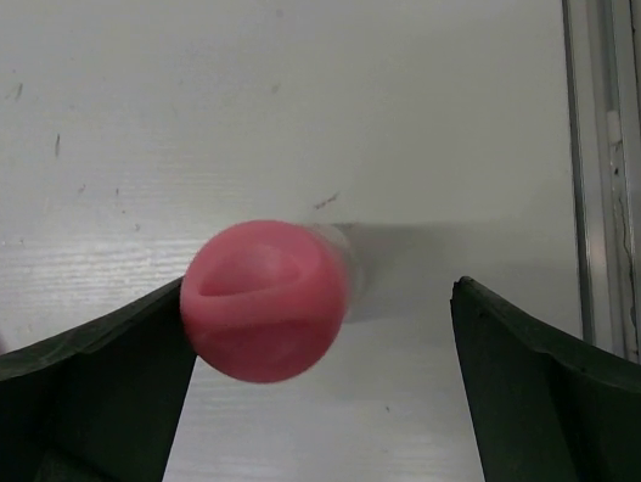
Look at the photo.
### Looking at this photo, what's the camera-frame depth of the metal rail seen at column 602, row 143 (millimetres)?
Roughly 231 mm

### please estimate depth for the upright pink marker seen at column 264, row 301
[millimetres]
Roughly 113 mm

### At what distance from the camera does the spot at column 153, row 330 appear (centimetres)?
Roughly 11.4 cm

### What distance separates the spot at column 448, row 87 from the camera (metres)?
Roughly 0.234 m

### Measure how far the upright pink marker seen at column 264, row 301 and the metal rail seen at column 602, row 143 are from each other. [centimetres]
Roughly 20.5 cm

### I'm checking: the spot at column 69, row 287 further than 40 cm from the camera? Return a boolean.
False

